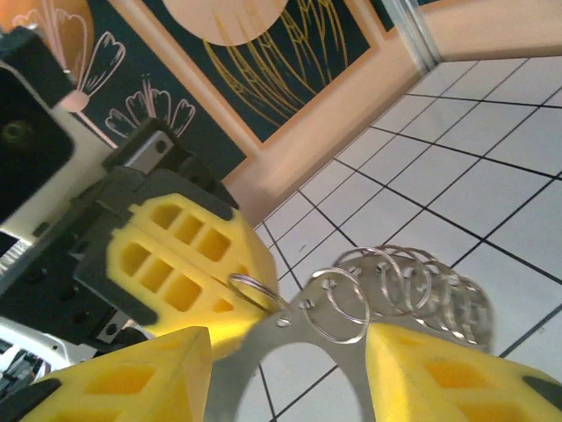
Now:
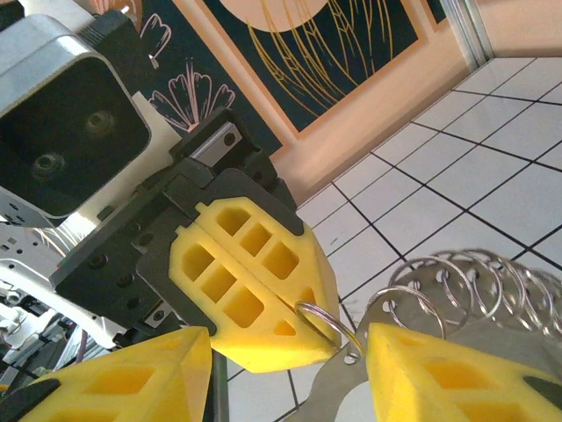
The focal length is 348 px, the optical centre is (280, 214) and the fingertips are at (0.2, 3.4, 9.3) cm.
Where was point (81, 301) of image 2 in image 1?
[25, 321]
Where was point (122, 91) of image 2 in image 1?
[36, 102]
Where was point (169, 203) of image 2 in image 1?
[102, 209]
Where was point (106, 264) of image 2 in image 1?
[45, 277]
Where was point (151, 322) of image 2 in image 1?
[104, 337]
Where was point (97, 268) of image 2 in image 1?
[35, 282]
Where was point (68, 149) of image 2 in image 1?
out of view
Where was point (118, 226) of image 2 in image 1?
[53, 238]
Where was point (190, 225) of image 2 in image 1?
[125, 226]
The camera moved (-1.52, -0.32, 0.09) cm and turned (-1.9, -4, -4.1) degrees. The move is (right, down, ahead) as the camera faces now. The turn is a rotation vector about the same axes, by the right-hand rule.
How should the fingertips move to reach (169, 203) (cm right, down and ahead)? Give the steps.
In image 1: (102, 209)
Lens distortion: small
Corrected for the turn = (102, 209) rotated by (1.9, 4, 4.1) degrees = (133, 186)
Parallax in x = 133 - 169 = -36 px
Pixels from centre = 133 - 280 = -147 px
Depth = (focal length × move right - pixels from centre × move ahead) / parallax = (348 × (-1.52) - (-147) × 0.09) / (-36) = (-528.96 - (-13.23)) / (-36) = -515.73 / (-36) = 14.3 cm
Right of the camera = (x - centre x) × depth / focal length = (169 - 280) × 14.3 / 348 = -4.6 cm
Down from the camera = (y - centre y) × depth / focal length = (203 - 214) × 14.3 / 348 = -0.5 cm
From the fingertips = (right, down, depth) - fingertips = (-4.6, -0.5, 14.3) - (0.2, 3.4, 9.3) = (-4.8, -3.9, 5.0) cm
Would closing now pinch that exact spot? no
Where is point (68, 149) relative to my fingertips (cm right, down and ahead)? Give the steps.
In image 1: out of view, so can't triangulate
Depth ≈ 10.0 cm
Right of the camera = (x - centre x) × depth / focal length = (68 - 280) × 10.0 / 348 = -6.1 cm
Down from the camera = (y - centre y) × depth / focal length = (149 - 214) × 10.0 / 348 = -1.9 cm
From the fingertips = (right, down, depth) - fingertips = (-6.1, -1.9, 10.0) - (0.2, 3.4, 9.3) = (-6.3, -5.3, 0.7) cm
Would closing now pinch that exact spot? no
